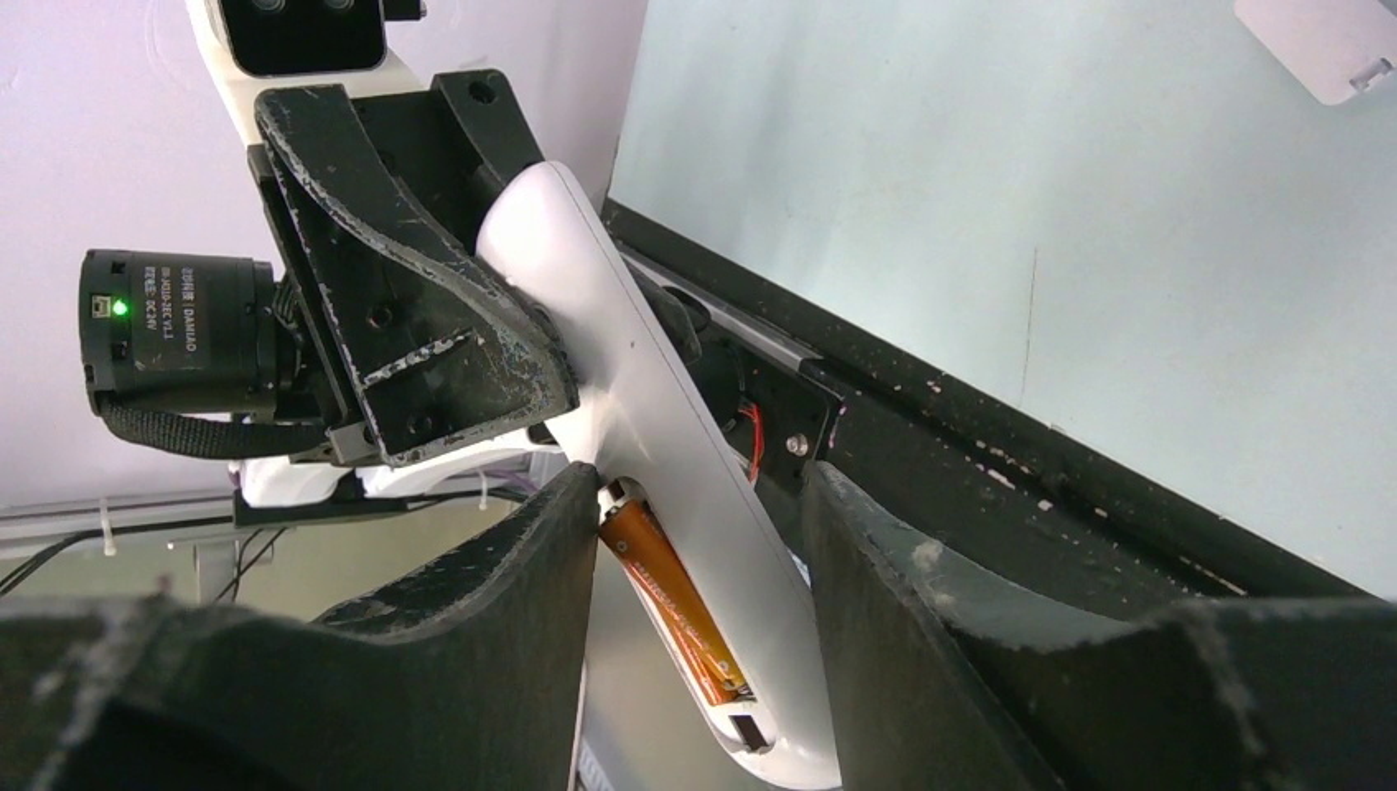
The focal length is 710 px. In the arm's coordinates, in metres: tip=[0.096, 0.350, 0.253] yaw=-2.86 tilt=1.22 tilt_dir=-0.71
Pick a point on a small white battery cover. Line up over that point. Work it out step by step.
Small white battery cover: at (1326, 40)
Spot straight below the gripper: (1190, 447)
Error right in the image ≈ 0.045 m
Error up in the image ≈ 0.143 m
Image right, in the arm's axes = (cos(yaw), sin(yaw)) = (cos(-2.86), sin(-2.86)) = (-0.961, -0.278)
Image up, in the arm's axes = (-sin(yaw), cos(yaw)) = (0.278, -0.961)
Move = error right * image right + error up * image up = 0.045 * (-0.961, -0.278) + 0.143 * (0.278, -0.961) = (-0.003, -0.150) m
New position = tip + move = (0.096, 0.350) + (-0.003, -0.150) = (0.093, 0.200) m
Distance to move = sqrt((-0.003)^2 + (-0.150)^2) = 0.150 m
Lined up already (within 0.02 m)? 0.150 >= 0.02, so no
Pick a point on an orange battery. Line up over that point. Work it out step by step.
Orange battery: at (669, 602)
Spot straight below the gripper: (1190, 447)
Error right in the image ≈ 0.003 m
Error up in the image ≈ -0.024 m
Image right, in the arm's axes = (cos(yaw), sin(yaw)) = (cos(-2.86), sin(-2.86)) = (-0.961, -0.278)
Image up, in the arm's axes = (-sin(yaw), cos(yaw)) = (0.278, -0.961)
Move = error right * image right + error up * image up = 0.003 * (-0.961, -0.278) + (-0.024) * (0.278, -0.961) = (-0.010, 0.022) m
New position = tip + move = (0.096, 0.350) + (-0.010, 0.022) = (0.086, 0.372) m
Distance to move = sqrt((-0.010)^2 + 0.022^2) = 0.024 m
Lined up already (within 0.02 m)? 0.024 >= 0.02, so no
